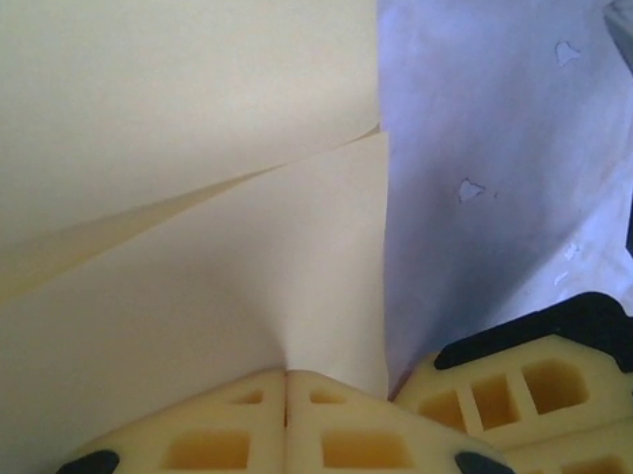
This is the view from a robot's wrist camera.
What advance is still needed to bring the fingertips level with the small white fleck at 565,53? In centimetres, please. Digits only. 7.7
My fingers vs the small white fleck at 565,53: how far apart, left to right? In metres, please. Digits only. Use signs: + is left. -0.075
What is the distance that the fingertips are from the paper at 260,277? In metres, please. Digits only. 0.025
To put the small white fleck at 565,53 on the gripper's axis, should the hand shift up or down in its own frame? up
